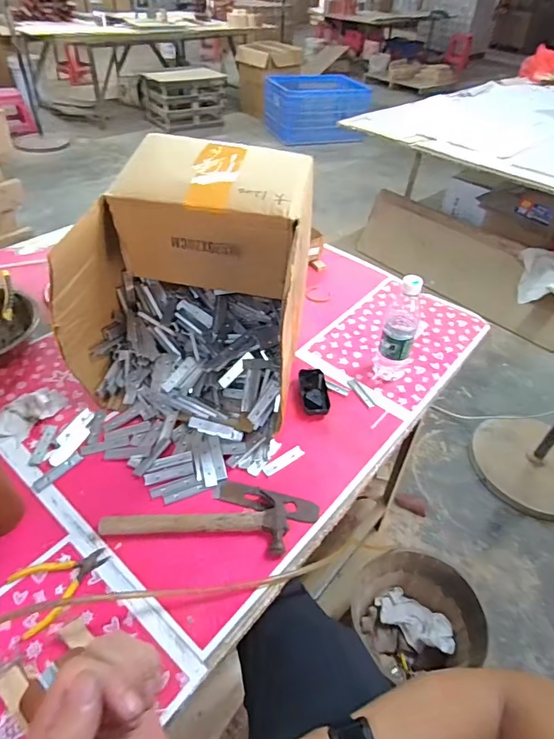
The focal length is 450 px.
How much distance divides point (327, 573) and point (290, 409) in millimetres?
537

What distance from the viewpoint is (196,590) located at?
59.9cm

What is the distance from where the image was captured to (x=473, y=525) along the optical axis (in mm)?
1323

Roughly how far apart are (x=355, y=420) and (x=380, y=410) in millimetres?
56

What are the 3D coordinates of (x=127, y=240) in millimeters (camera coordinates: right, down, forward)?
(-235, -202, 703)

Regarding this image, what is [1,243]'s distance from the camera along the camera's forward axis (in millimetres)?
1184

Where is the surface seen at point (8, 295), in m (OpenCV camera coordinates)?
(-0.553, -0.152, 0.922)

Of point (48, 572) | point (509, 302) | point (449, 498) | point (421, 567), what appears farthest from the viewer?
point (509, 302)

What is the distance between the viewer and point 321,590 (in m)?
1.096

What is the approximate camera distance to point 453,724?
38.3 cm

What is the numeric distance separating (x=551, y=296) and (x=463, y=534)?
1.118 metres

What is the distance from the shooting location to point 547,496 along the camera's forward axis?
137.1cm

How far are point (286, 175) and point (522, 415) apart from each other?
1260 mm

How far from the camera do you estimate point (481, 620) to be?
94.9 cm

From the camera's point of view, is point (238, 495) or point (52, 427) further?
point (52, 427)

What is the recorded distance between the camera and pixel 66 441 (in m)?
0.754

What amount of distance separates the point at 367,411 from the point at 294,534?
0.284 metres

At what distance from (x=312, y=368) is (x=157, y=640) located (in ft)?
1.745

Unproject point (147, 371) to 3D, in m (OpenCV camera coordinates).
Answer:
(-0.241, 0.004, 0.829)

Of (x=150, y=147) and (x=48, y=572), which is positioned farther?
(x=150, y=147)

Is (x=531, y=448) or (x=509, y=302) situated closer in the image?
(x=531, y=448)

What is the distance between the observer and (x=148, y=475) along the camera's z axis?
723mm

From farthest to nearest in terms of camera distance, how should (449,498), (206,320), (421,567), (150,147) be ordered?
(449,498) > (421,567) > (206,320) > (150,147)
